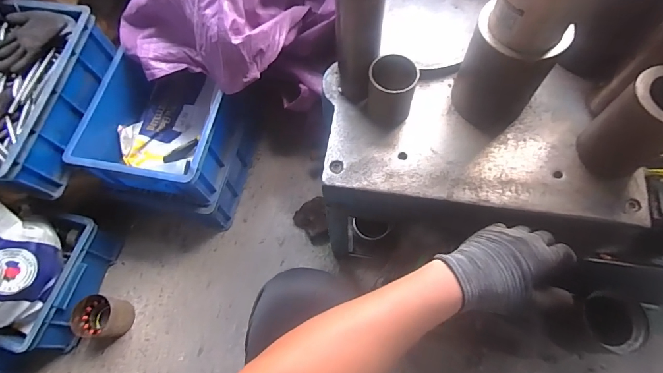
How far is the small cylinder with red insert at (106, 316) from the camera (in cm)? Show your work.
Opposite edges: (71, 316), (135, 316)
True size ≈ 15.7 cm
Size in pixels = 135 − 71 = 64 px
Focal length ≈ 380 px
Distance = focal length × true size / size in pixels = 380 × 15.7 / 64 = 93.2 cm
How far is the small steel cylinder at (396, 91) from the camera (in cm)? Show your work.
Opposite edges: (392, 54), (392, 128)
True size ≈ 11.2 cm
Size in pixels = 128 − 54 = 74 px
Distance = focal length × true size / size in pixels = 380 × 11.2 / 74 = 57.5 cm
